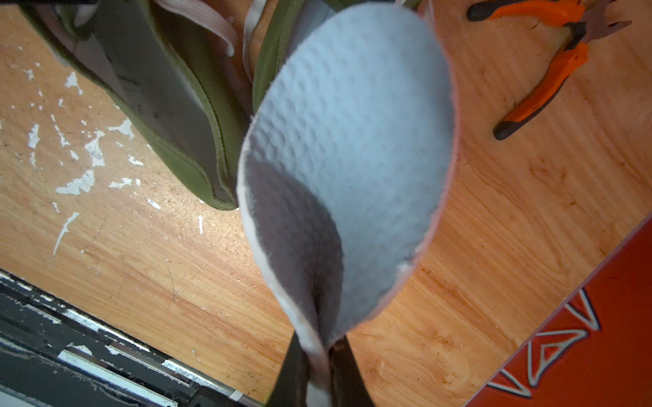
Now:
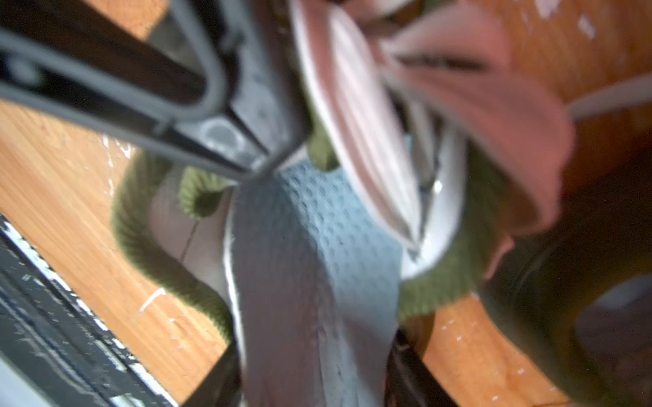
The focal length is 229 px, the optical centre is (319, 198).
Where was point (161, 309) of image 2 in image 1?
[70, 245]
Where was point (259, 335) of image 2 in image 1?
moved
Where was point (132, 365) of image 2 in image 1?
[66, 313]
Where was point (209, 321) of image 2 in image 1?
[112, 239]
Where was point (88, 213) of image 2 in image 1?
out of view
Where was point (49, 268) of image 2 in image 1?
out of view
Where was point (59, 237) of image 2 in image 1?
out of view
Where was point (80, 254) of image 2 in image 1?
out of view
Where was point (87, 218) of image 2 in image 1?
out of view
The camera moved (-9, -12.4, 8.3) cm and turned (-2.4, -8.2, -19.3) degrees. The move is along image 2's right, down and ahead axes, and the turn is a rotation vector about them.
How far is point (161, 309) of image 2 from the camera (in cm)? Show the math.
Same point in image 1: (70, 245)
Lens distortion: small, but non-square pixels can throw off triangulation
Depth ≈ 17.7 cm
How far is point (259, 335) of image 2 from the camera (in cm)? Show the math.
Same point in image 1: it moved, so can't triangulate
Depth ≈ 7.2 cm
